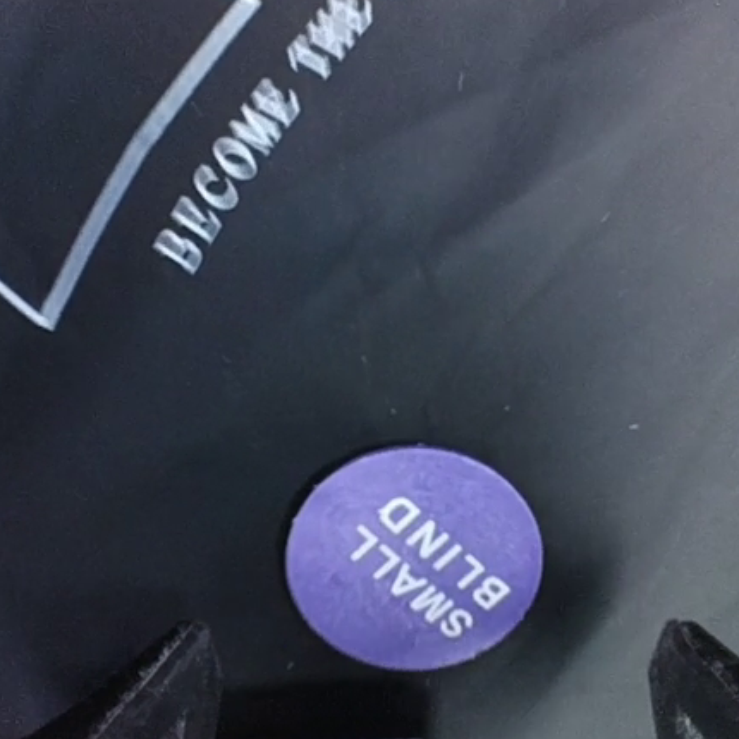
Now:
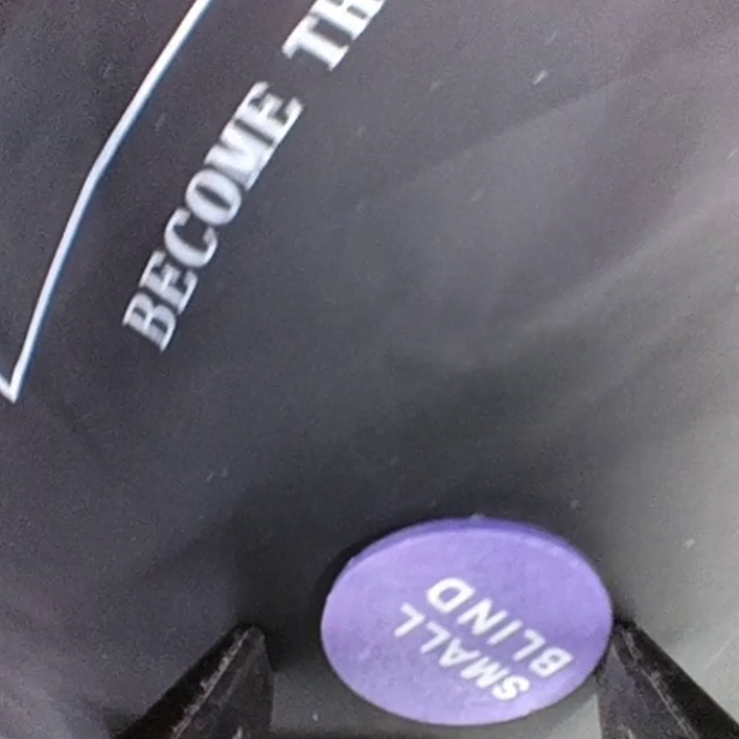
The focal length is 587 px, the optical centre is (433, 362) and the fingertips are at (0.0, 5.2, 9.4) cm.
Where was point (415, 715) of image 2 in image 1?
[370, 658]
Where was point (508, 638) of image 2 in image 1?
[451, 563]
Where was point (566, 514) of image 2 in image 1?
[496, 432]
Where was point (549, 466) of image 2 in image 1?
[479, 385]
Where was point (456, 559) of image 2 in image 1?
[404, 477]
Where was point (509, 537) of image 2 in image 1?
[448, 454]
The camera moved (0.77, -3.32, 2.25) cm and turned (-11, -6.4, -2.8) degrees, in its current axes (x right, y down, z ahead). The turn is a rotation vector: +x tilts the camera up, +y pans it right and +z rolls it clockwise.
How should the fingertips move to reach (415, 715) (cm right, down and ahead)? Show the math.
Same point in image 1: (370, 658)
Lens distortion: too large to triangulate
Estimated depth ≈ 9.2 cm
Right of the camera ≈ -0.3 cm
Down from the camera ≈ 6.4 cm
Offset = (right, down, depth) - fingertips = (-0.3, 6.4, 9.2) - (0.0, 5.2, 9.4) = (-0.3, 1.2, -0.2) cm
Between the fingers? maybe
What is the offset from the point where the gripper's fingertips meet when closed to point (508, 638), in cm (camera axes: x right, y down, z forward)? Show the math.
Same point in image 1: (451, 563)
Lens distortion: too large to triangulate
Estimated depth ≈ 8.5 cm
Right of the camera ≈ 1.2 cm
Down from the camera ≈ 4.4 cm
Offset = (right, down, depth) - fingertips = (1.2, 4.4, 8.5) - (0.0, 5.2, 9.4) = (1.2, -0.8, -0.9) cm
Between the fingers? maybe
